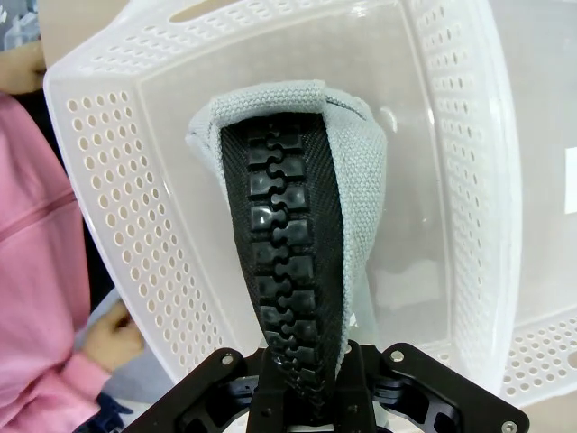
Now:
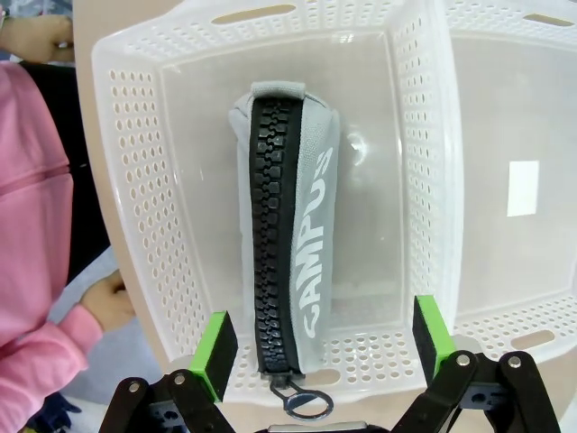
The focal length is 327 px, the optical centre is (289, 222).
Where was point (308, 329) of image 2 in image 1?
hidden
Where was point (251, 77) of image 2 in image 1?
[242, 76]
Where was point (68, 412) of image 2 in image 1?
[120, 414]
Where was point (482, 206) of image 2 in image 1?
[537, 204]
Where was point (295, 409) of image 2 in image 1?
out of view
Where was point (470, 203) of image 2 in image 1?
[523, 203]
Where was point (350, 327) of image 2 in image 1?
hidden
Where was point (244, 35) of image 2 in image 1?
[223, 28]
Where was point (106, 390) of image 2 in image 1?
[157, 389]
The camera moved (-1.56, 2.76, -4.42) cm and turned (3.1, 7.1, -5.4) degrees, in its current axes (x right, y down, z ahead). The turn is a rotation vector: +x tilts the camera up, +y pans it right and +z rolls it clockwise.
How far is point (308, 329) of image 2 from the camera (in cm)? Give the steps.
In image 1: hidden, so can't triangulate
Estimated depth ~ 24.9 cm
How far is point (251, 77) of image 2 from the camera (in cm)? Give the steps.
In image 1: (242, 76)
Lens distortion: too large to triangulate
Estimated depth ~ 23.2 cm
